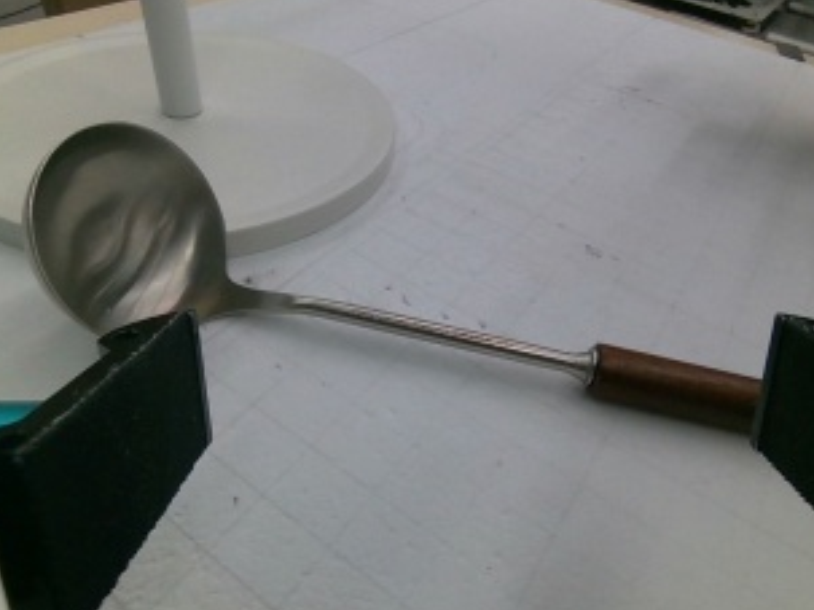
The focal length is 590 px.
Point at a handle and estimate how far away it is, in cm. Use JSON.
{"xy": [689, 390], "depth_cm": 18.9}
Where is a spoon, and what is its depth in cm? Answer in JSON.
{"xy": [122, 219], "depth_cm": 18.0}
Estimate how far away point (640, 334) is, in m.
0.224
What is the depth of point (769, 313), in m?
0.242
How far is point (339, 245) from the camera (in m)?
0.240
